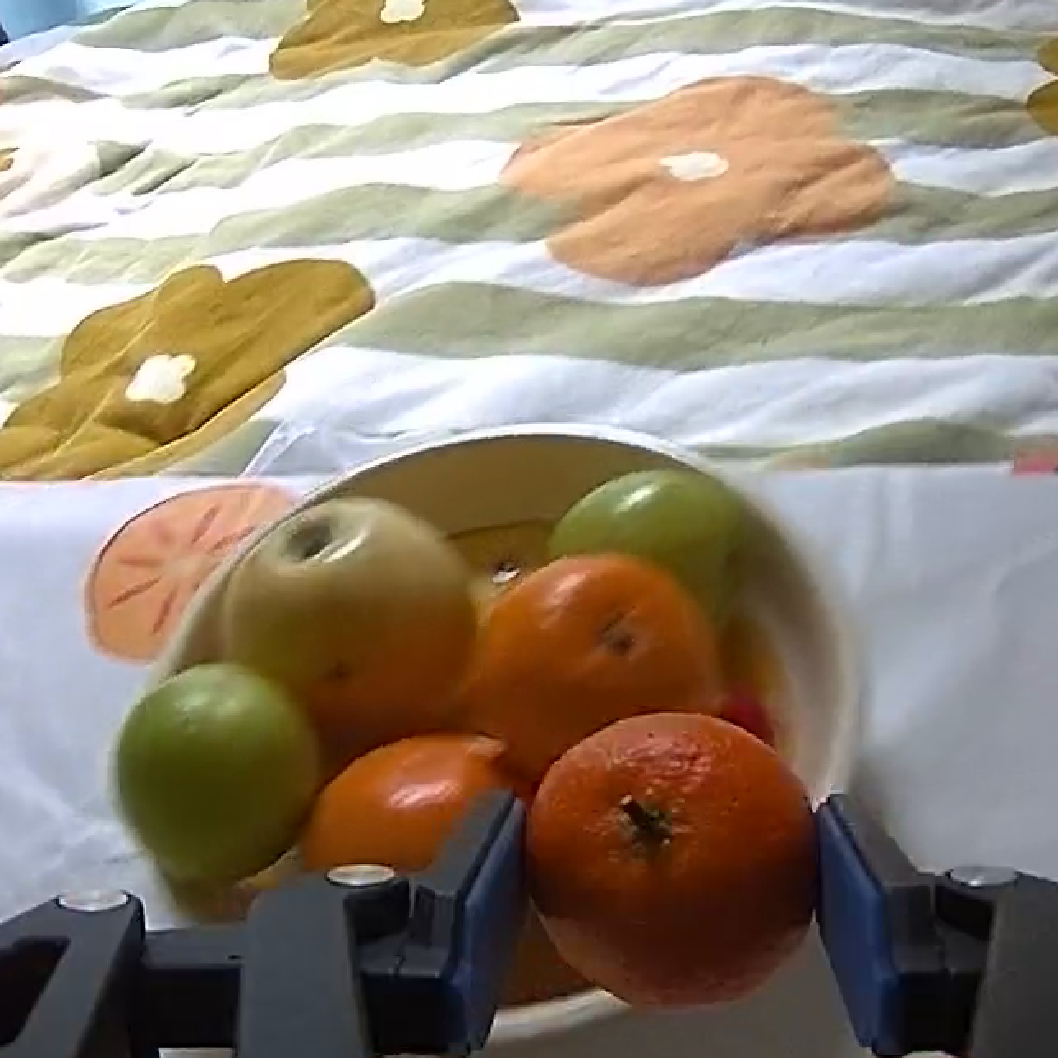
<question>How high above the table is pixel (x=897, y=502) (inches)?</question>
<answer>Around 0.0 inches</answer>
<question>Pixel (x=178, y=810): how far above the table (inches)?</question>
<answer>Around 2.4 inches</answer>
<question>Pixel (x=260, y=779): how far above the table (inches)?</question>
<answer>Around 2.4 inches</answer>
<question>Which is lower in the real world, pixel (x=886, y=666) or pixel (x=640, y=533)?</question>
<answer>Pixel (x=886, y=666)</answer>
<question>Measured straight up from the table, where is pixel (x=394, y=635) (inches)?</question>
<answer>Around 2.1 inches</answer>
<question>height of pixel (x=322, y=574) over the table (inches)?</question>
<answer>Around 2.5 inches</answer>
